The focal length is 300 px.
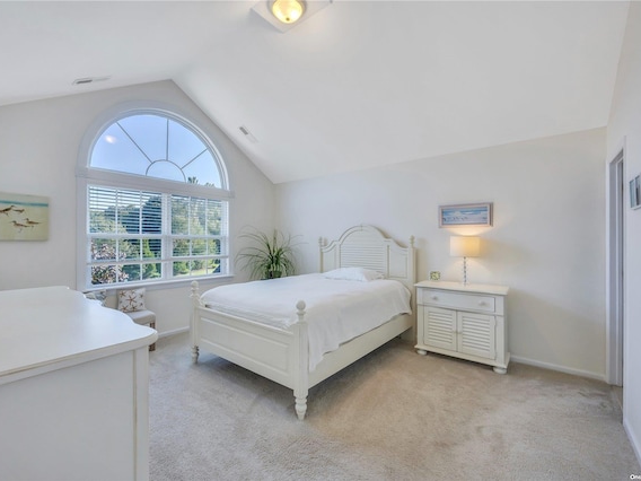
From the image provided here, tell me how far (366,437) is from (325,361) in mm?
584

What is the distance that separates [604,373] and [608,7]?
294cm

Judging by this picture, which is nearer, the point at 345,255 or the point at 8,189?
the point at 8,189

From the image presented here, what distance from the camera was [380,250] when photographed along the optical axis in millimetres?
4144

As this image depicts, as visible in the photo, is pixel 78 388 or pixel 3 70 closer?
pixel 78 388

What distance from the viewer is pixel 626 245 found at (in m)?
2.12

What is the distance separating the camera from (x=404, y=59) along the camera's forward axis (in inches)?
110

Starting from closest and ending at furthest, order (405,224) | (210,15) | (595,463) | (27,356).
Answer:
(27,356)
(595,463)
(210,15)
(405,224)

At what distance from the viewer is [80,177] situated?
3.24m

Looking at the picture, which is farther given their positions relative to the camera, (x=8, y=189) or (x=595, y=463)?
(x=8, y=189)

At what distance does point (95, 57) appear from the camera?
236cm

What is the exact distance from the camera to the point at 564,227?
9.98 ft

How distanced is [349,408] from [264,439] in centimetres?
68

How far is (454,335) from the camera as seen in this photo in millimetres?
3177

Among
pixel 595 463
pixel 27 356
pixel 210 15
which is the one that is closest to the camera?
pixel 27 356

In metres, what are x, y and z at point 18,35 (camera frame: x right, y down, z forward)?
(-1.69, -1.14, 1.63)

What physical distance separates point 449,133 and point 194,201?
347 centimetres

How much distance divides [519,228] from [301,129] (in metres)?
2.82

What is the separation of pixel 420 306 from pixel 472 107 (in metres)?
2.12

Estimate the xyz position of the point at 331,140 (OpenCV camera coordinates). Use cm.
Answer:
(14, -135, 409)

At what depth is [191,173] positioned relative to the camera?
4317 millimetres

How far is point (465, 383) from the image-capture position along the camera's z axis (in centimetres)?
273

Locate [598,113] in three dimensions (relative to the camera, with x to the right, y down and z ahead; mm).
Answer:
(2486, -1138, 2812)
